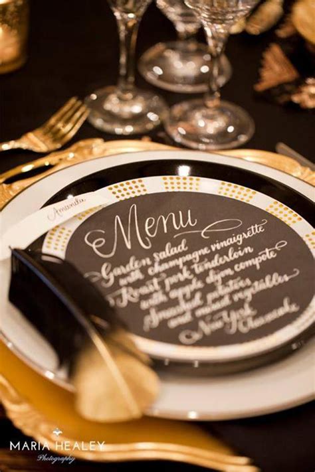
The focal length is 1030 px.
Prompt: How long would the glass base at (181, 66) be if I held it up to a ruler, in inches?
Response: Roughly 3.3 in.

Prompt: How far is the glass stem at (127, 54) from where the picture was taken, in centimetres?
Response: I'd estimate 84.3 cm.

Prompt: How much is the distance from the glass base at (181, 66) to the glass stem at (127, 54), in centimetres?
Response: About 9.4 cm apart.

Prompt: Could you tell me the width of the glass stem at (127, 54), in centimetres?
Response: Looks like 1.1 cm.

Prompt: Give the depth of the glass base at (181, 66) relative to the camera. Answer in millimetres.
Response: 924 mm from the camera.

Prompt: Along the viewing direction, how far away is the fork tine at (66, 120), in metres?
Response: That's 0.824 m.

